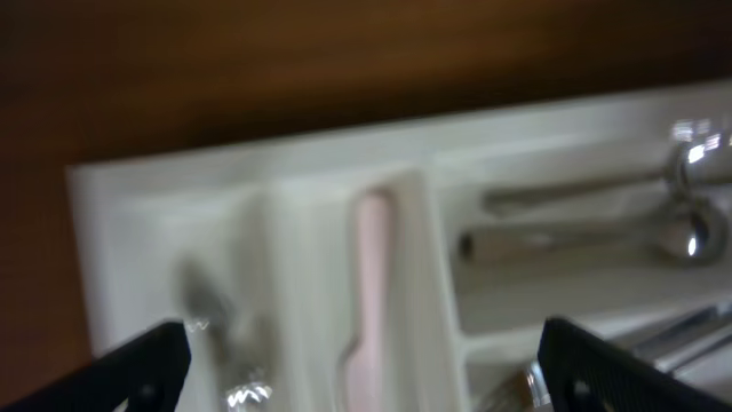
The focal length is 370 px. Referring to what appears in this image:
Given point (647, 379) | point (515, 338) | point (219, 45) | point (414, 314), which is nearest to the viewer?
point (647, 379)

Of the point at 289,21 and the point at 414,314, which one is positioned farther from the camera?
the point at 289,21

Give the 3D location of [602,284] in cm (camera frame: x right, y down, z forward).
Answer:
(14.5, 4.8, 22.7)

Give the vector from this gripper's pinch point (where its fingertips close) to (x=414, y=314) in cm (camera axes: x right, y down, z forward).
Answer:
(2.9, 3.0, 12.6)

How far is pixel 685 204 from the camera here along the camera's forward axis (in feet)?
0.79

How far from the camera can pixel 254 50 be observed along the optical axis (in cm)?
24.3

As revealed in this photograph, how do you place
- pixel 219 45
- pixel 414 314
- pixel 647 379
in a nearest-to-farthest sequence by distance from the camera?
pixel 647 379
pixel 414 314
pixel 219 45

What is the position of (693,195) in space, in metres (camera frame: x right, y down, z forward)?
(0.214, -0.008, 0.241)

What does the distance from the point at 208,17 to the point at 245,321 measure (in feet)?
0.65

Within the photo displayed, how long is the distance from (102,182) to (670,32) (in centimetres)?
37.0

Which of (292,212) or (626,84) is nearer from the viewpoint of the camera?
(292,212)

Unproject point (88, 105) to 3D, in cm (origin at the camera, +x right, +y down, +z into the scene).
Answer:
(-18.0, -6.5, 23.7)

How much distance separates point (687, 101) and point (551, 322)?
0.20 meters

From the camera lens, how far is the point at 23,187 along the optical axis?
0.23 m

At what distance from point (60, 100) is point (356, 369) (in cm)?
25.7

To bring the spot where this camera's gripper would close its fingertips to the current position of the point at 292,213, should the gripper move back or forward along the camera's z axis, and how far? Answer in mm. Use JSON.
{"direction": "forward", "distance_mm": 121}

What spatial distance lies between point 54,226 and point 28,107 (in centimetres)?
7.8

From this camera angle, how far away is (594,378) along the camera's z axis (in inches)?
2.89

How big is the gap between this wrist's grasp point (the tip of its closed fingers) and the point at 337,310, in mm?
147

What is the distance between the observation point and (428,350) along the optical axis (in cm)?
21.2

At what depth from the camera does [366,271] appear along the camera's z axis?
23.8 cm

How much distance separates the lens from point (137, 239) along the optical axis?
19.8 centimetres

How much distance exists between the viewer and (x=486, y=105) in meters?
0.25

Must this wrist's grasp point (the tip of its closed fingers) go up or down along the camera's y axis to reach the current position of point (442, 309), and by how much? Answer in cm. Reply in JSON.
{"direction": "down", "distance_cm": 2.0}

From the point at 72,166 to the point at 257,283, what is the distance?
0.14m

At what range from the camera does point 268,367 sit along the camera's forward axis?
23.4 cm
